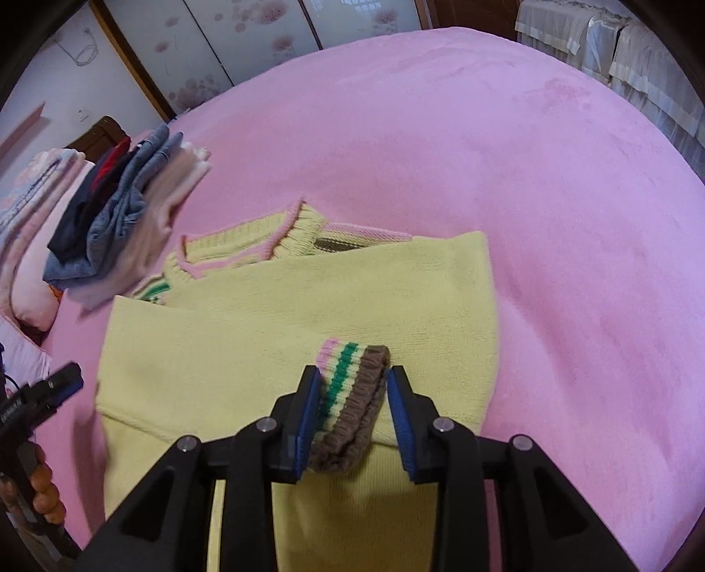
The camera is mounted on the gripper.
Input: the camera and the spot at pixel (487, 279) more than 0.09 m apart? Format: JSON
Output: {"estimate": true}
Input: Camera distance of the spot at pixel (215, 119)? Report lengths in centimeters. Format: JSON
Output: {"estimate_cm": 57.2}
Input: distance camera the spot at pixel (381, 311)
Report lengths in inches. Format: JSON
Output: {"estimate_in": 5.6}
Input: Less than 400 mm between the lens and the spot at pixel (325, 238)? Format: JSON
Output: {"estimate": true}
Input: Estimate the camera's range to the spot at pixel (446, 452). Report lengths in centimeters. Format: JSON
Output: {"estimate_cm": 6.7}
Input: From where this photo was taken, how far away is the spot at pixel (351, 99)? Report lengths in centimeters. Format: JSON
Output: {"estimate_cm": 31.4}
